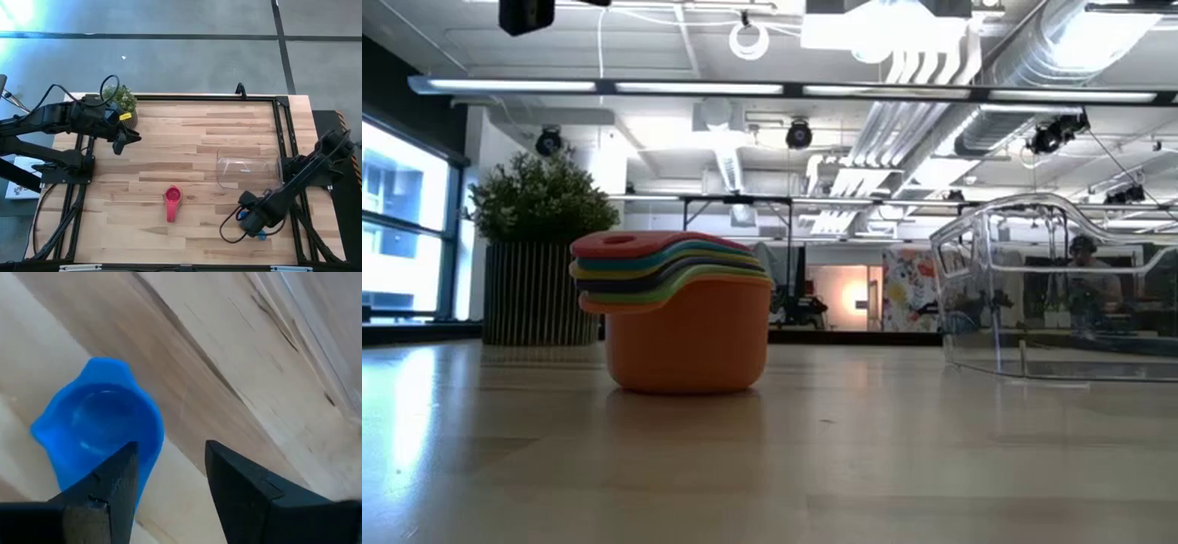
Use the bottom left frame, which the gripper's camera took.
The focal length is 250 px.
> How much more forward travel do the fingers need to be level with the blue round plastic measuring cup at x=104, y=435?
about 0.016 m
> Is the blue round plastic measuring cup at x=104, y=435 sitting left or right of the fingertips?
left
